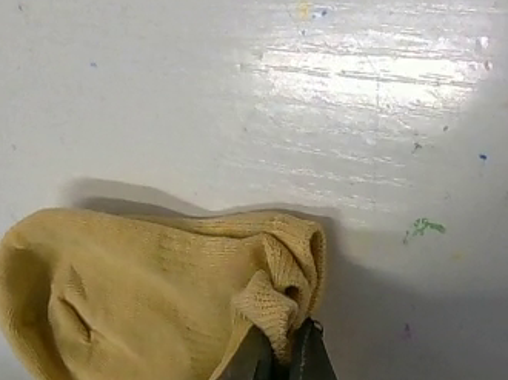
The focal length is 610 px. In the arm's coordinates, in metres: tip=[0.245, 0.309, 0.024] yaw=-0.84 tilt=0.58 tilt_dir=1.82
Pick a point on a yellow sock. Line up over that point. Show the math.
Yellow sock: pixel (127, 311)
Going straight down, the gripper lands at: (315, 309)
Gap right in the image ~ -0.058 m
Gap up in the image ~ -0.015 m
Image right, in the arm's axes = (cos(yaw), sin(yaw)) = (cos(-0.84), sin(-0.84)) = (0.667, -0.745)
Image up, in the arm's axes = (-sin(yaw), cos(yaw)) = (0.745, 0.667)
Move = gap right * image right + gap up * image up = -0.058 * (0.667, -0.745) + (-0.015) * (0.745, 0.667) = (-0.050, 0.033) m
Target = tip + move = (0.245, 0.309) + (-0.050, 0.033) = (0.195, 0.342) m
Length of the move = sqrt((-0.050)**2 + 0.033**2) = 0.060 m
Already lined up (within 0.02 m)? 0.060 >= 0.02, so no
